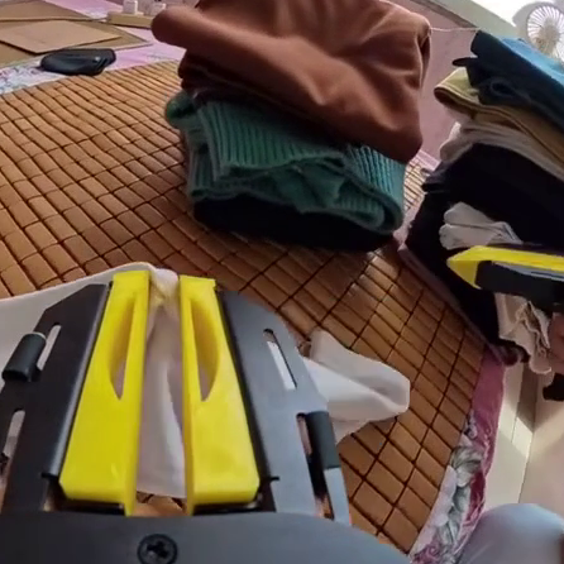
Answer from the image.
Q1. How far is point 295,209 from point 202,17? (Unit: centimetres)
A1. ~24.4 centimetres

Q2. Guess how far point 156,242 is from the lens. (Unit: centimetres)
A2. ~37.9 centimetres

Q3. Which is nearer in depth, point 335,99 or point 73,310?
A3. point 73,310

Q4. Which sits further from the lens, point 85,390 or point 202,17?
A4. point 202,17

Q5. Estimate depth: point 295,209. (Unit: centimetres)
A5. ~41.2 centimetres

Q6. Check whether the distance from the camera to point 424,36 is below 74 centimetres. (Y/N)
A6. Y

